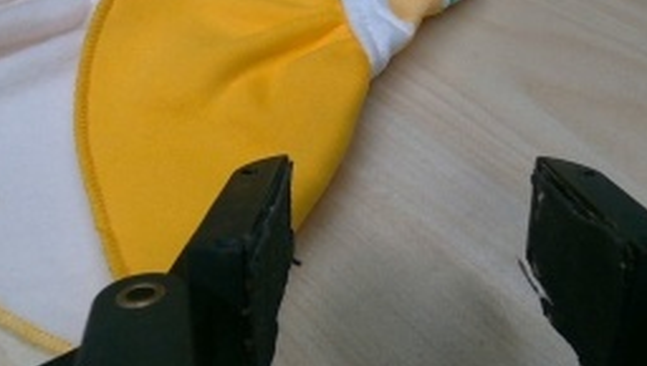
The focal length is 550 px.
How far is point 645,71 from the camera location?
14.9 cm

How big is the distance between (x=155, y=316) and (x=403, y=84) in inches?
4.21

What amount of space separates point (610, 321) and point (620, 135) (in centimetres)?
8.8

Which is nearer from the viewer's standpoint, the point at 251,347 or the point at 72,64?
the point at 251,347

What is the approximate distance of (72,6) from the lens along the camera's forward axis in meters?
0.17

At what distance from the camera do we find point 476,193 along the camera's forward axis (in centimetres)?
13.4

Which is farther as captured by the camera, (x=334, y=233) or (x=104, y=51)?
(x=104, y=51)

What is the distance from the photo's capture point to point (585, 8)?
0.16 metres

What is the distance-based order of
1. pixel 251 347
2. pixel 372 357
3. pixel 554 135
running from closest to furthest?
pixel 251 347, pixel 372 357, pixel 554 135

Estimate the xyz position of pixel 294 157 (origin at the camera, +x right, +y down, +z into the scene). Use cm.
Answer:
(-0.6, -0.6, 12.9)

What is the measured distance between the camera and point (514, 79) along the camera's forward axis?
15.1cm

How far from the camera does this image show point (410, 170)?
13.9 centimetres

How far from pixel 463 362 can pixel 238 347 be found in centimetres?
6.1

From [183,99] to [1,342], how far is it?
6.8cm

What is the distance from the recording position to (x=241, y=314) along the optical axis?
0.07m

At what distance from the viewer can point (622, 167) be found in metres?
0.14

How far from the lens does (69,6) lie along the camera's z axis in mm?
172

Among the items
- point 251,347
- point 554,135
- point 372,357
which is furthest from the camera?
point 554,135

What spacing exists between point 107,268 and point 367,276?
0.06 meters

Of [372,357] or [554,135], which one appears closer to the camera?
[372,357]

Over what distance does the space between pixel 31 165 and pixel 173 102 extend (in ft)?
0.13

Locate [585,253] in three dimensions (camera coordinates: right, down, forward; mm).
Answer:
(38, 10, 76)

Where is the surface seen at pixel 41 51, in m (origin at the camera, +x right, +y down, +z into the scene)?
(-0.082, -0.039, 0.164)
